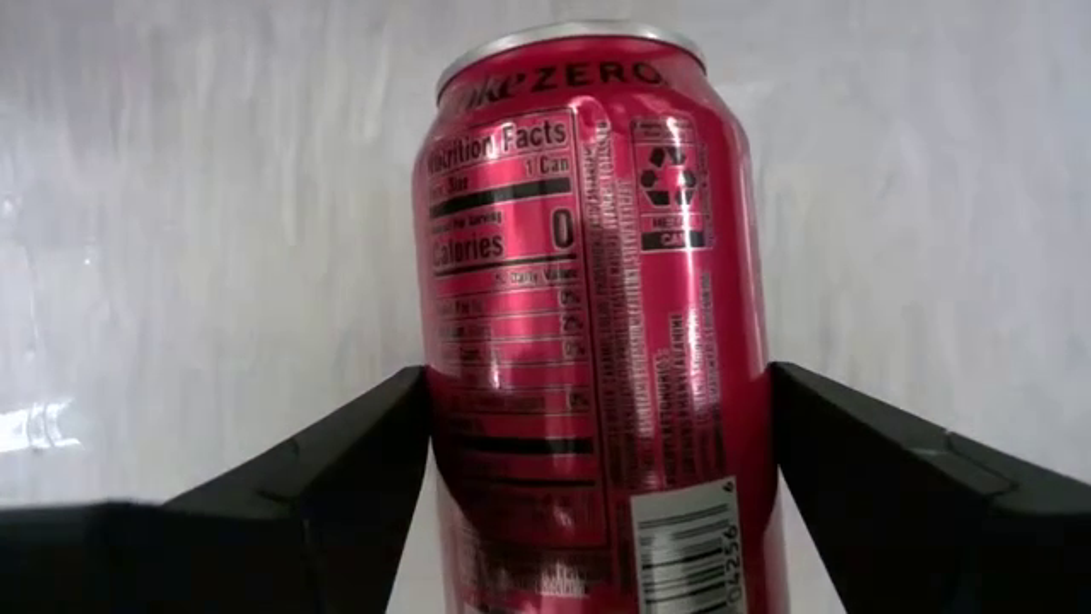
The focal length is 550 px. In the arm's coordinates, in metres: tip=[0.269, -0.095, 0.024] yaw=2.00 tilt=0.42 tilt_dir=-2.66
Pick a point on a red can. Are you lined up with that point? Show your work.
Red can: at (588, 324)
Going straight down, the gripper lands at: (597, 397)
Error right in the picture ~ -0.004 m
Error up in the picture ~ 0.014 m
Picture right, in the arm's axes = (cos(yaw), sin(yaw)) = (cos(2.00), sin(2.00)) = (-0.416, 0.909)
Picture up, in the arm's axes = (-sin(yaw), cos(yaw)) = (-0.909, -0.416)
Move = error right * picture right + error up * picture up = -0.004 * (-0.416, 0.909) + 0.014 * (-0.909, -0.416) = (-0.011, -0.009) m
New position = tip + move = (0.269, -0.095) + (-0.011, -0.009) = (0.258, -0.104) m
Distance to move = sqrt((-0.011)**2 + (-0.009)**2) = 0.014 m
Lined up (within 0.02 m)? 0.014 < 0.02, so yes
